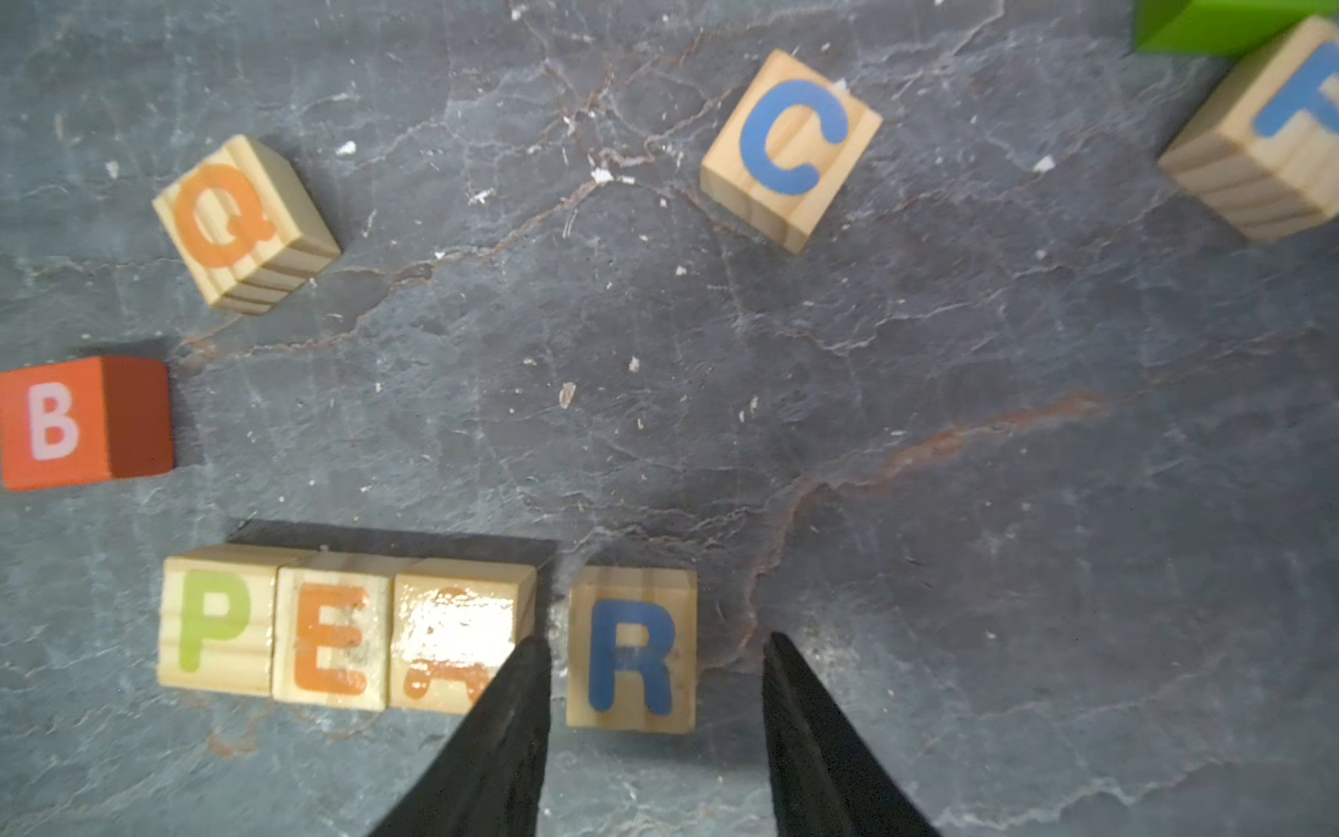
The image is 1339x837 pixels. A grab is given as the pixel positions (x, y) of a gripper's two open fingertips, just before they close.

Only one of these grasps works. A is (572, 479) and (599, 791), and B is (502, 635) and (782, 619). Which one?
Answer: A

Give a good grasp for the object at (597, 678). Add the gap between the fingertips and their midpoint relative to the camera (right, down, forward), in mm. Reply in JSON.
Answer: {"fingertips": [[625, 496], [631, 771]], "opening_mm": 64, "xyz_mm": [-8, 53, 118]}

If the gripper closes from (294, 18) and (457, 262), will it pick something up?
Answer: No

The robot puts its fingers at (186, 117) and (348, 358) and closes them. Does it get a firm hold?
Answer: Yes

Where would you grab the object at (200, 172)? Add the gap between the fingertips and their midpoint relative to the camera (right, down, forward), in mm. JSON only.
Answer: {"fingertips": [[190, 290], [343, 176]], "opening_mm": 53, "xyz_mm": [-108, -44, 128]}

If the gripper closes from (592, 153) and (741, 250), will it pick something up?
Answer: No

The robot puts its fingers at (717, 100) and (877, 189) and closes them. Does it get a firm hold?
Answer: Yes

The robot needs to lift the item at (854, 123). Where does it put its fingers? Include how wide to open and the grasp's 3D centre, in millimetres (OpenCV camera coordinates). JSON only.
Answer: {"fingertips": [[695, 107], [872, 225]], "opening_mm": 53, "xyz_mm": [32, -57, 119]}

